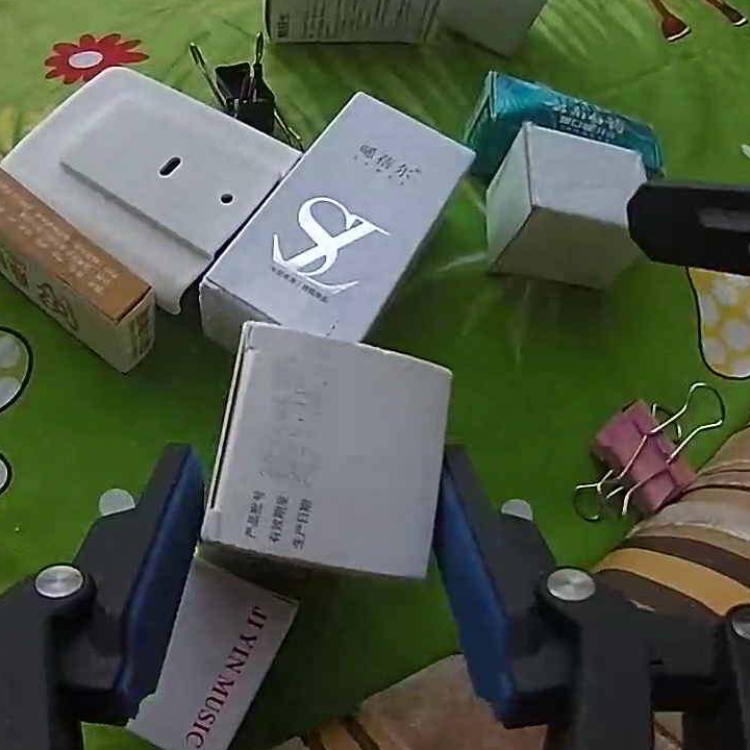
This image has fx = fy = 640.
1. When adding a border on one side to centre the pink binder clip, which side gets the border, right or left?
right
2. If this photo were rotated 180 degrees, would the pink binder clip end up left of centre?
yes
